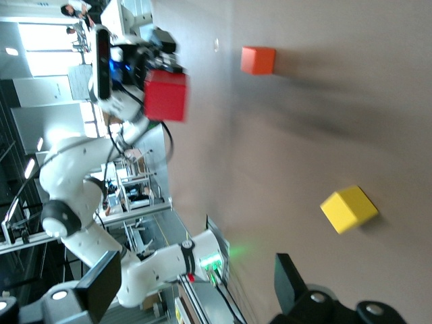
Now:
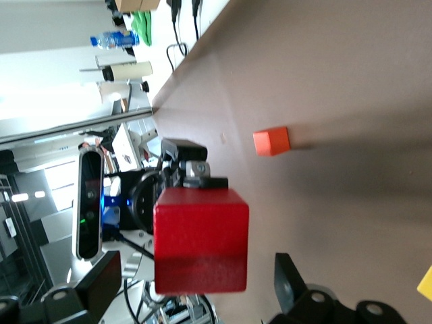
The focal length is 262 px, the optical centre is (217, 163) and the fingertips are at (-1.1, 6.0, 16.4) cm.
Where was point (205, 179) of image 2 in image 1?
[173, 67]
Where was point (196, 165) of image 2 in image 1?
[170, 55]
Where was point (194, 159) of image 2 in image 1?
[168, 52]
